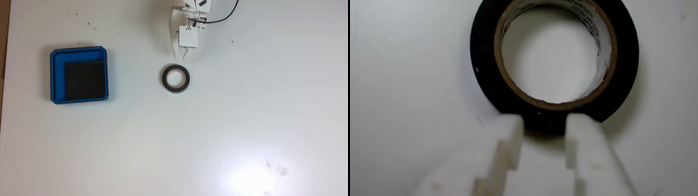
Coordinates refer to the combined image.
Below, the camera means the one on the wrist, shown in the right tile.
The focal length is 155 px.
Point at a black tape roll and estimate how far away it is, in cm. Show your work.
Location: (485, 52)
Edge pixels: (474, 74), (632, 22)
Apparent span = √((632 − 474)² + (74 − 22)²) = 166 px
True span ≈ 18.1 cm
Distance = focal length × true span ÷ apparent span = 155 × 18.1 ÷ 166 = 16.9 cm
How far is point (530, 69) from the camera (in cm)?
19.0
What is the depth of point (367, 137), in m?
0.16
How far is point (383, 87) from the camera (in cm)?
16.7
